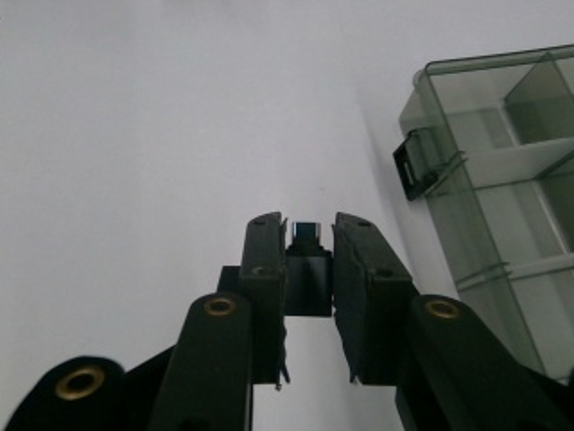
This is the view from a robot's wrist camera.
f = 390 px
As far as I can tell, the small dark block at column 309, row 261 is 8.6 cm from the camera.
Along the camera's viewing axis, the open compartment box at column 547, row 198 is 20.6 cm out.
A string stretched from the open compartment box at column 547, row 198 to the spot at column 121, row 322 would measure 22.0 cm.
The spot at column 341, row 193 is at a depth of 20.5 cm.
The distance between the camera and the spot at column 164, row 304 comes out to 17.9 cm.
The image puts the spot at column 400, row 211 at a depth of 20.3 cm.
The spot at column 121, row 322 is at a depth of 17.5 cm.
